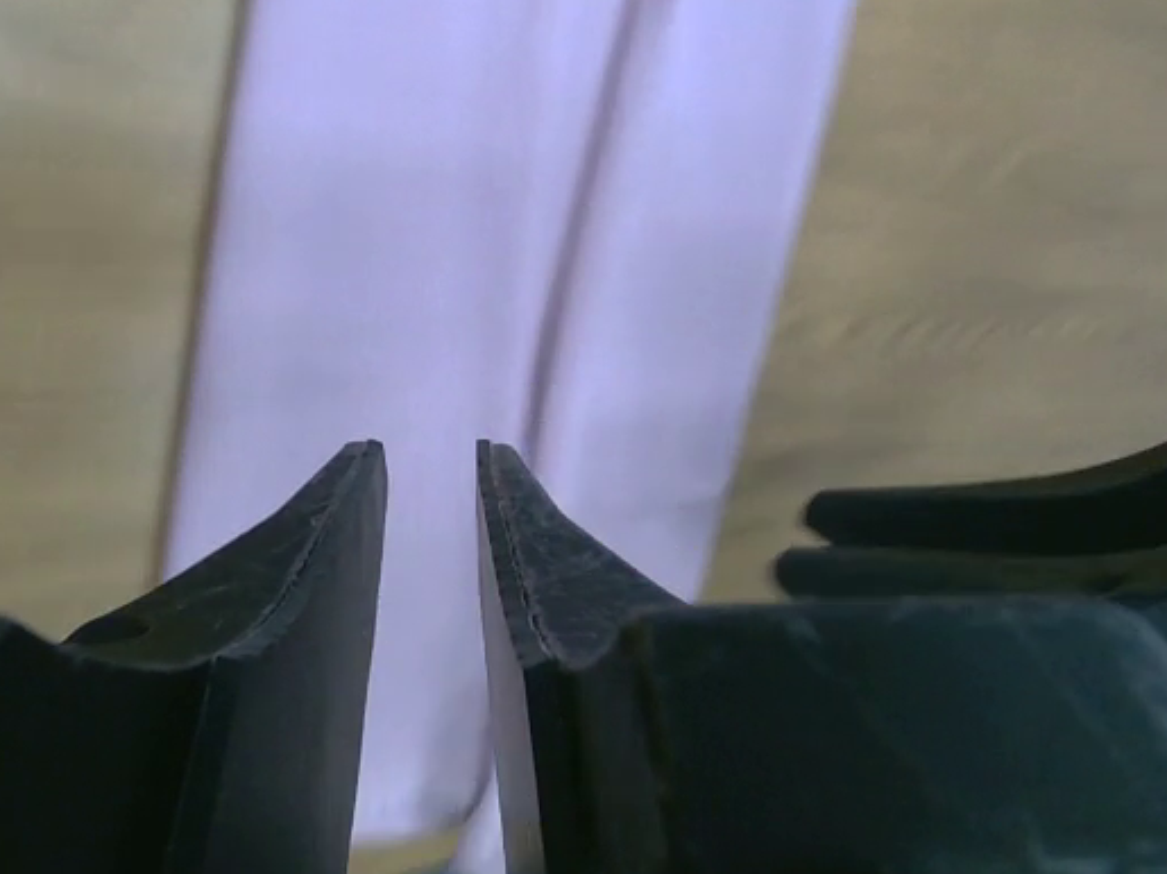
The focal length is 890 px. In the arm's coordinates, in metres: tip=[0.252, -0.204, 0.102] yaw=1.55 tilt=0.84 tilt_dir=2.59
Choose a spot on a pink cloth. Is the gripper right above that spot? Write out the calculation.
Pink cloth: at (544, 44)
Spot straight below the gripper: (267, 371)
Offset right in the picture ~ 0.078 m
Offset up in the picture ~ 0.085 m
Picture right, in the arm's axes = (cos(yaw), sin(yaw)) = (cos(1.55), sin(1.55)) = (0.021, 1.000)
Picture up, in the arm's axes = (-sin(yaw), cos(yaw)) = (-1.000, 0.021)
Move = offset right * picture right + offset up * picture up = 0.078 * (0.021, 1.000) + 0.085 * (-1.000, 0.021) = (-0.083, 0.080) m
Goal = tip + move = (0.252, -0.204) + (-0.083, 0.080) = (0.169, -0.124) m
Length of the move = sqrt((-0.083)**2 + 0.080**2) = 0.115 m
Lined up (within 0.02 m)? 0.115 >= 0.02, so no
